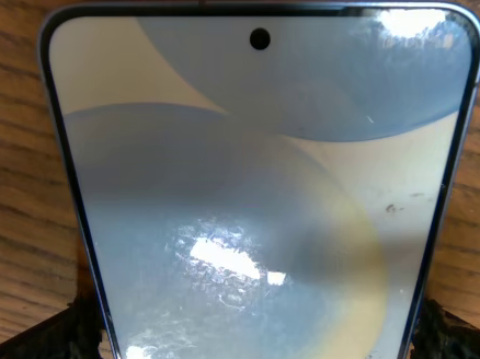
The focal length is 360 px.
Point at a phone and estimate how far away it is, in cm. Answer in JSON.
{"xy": [261, 120], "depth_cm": 6.8}
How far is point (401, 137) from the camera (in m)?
0.070
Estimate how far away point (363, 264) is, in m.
0.082
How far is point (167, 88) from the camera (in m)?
0.065
